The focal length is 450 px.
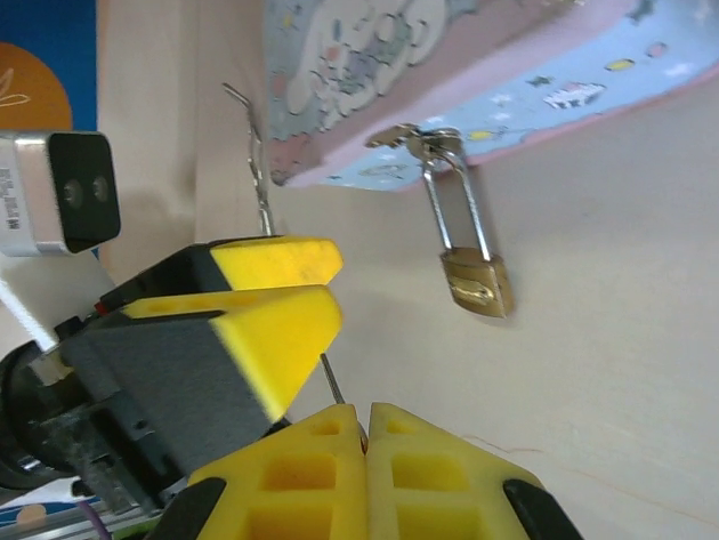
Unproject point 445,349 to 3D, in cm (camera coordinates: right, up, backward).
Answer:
(4.4, -4.0, -22.7)

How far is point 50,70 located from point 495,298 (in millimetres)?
695

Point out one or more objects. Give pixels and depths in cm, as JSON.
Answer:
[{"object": "key", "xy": [393, 136], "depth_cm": 15.9}]

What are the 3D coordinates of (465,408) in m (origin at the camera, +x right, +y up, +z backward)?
(0.051, -0.067, -0.216)

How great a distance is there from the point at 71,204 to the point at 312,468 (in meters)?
0.14

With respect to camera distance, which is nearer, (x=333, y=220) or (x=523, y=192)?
(x=523, y=192)

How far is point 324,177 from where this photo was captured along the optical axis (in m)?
0.20

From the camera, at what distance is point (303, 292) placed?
0.14 m

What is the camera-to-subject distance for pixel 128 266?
68.4cm

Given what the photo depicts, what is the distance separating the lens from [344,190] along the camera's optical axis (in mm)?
307

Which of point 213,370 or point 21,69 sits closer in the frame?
point 213,370

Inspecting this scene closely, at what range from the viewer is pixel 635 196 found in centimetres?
14.9

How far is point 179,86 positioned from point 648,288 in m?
0.72

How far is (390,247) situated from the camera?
264 mm

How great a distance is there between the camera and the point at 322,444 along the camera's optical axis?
74mm

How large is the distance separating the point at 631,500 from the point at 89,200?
0.729 ft

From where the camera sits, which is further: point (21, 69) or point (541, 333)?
point (21, 69)

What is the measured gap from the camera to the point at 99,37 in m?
0.63
